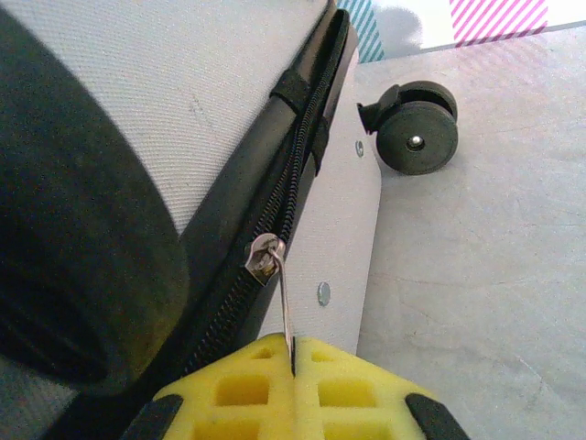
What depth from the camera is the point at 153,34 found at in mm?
91

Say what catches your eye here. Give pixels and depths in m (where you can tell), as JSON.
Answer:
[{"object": "slider", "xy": [265, 257], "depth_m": 0.101}, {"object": "black zipper band", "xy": [298, 170]}]

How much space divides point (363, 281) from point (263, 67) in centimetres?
13.9

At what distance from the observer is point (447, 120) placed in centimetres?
24.8

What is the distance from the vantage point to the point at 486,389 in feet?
0.539

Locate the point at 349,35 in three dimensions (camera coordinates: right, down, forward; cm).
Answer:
(3.5, -10.8, 20.7)

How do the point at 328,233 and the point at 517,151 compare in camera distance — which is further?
the point at 517,151

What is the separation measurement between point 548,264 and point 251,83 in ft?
0.593

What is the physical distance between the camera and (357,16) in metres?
0.446

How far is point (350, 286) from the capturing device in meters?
0.199

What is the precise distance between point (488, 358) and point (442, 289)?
45 millimetres

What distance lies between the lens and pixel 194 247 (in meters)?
0.094

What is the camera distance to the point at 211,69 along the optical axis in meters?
0.109

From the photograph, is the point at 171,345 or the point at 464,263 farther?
the point at 464,263

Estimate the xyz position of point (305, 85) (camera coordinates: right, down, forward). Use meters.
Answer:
(0.007, -0.058, 0.153)

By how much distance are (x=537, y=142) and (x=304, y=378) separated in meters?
0.268

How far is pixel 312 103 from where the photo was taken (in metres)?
0.153

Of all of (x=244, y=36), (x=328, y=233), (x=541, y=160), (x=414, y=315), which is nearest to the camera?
(x=244, y=36)
